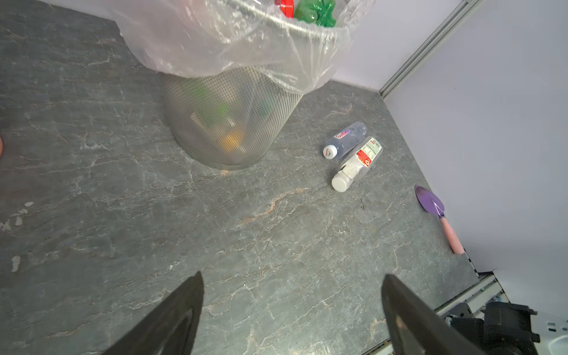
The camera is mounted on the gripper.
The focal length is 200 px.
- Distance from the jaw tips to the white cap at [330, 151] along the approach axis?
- Around 16.0in forward.
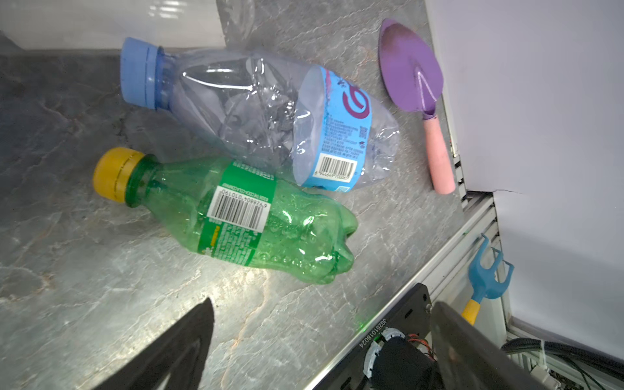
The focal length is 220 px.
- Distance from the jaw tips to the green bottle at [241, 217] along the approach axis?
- Around 1.7in forward.
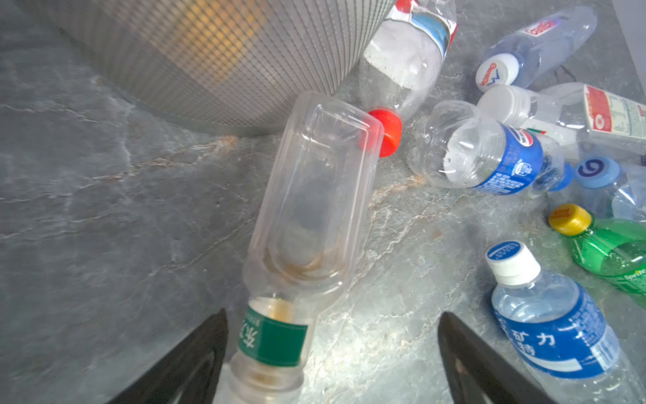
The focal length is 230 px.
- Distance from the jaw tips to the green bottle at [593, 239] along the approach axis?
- Around 5.1in forward.
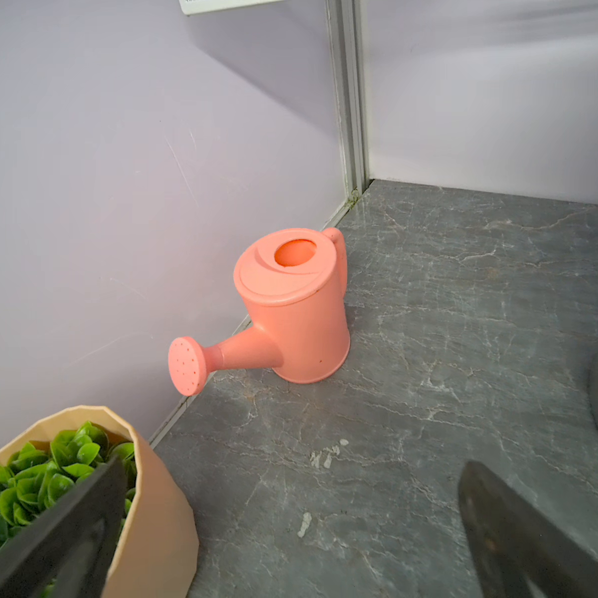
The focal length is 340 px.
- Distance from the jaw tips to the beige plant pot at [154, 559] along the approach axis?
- Around 2.1in forward.
